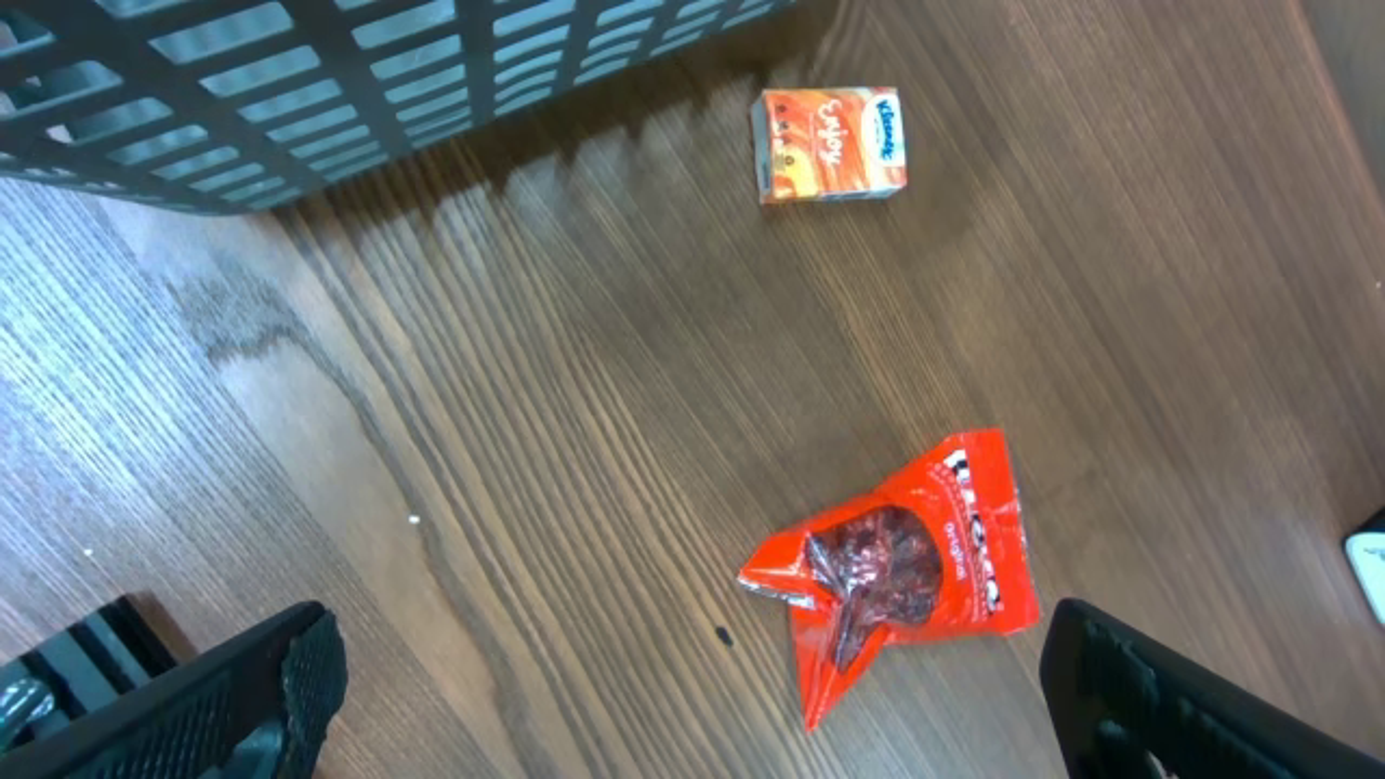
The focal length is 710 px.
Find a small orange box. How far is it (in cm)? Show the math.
Position in the image: (829, 130)
Endpoints: (755, 147), (904, 140)
Size in pixels = sqrt((904 - 755)^2 + (147 - 140)^2) = 149 px
Physical size ≈ 7.7 cm
Depth = focal length * physical size / size in pixels = 710 * 7.7 / 149 = 36.7 cm
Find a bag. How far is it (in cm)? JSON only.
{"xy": [901, 570], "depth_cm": 34.0}
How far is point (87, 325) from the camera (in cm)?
30.1
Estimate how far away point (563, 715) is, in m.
0.350
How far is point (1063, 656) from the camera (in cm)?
9.0
